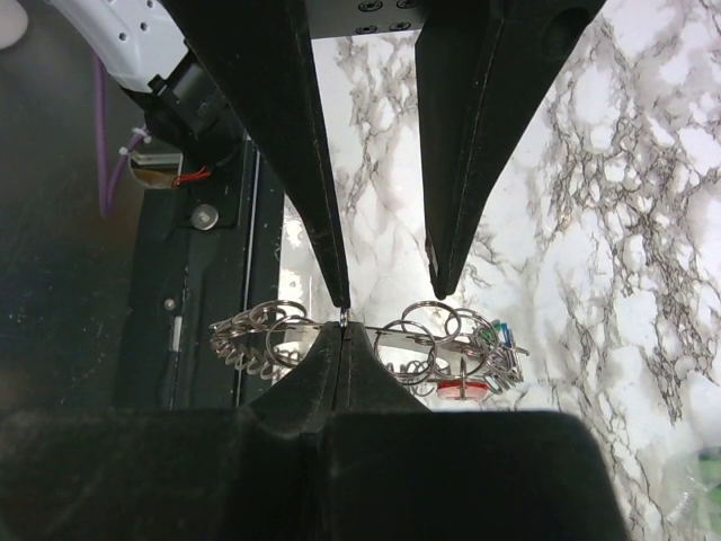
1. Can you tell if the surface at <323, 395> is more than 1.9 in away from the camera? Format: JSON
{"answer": true}
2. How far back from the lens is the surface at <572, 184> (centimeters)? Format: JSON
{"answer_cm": 47.3}
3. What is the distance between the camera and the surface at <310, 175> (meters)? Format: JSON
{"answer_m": 0.097}
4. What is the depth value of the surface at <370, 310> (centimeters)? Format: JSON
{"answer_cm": 45.1}
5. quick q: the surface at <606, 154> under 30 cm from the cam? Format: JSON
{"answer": false}
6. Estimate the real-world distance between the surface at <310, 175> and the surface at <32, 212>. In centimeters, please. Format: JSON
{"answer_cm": 56.0}
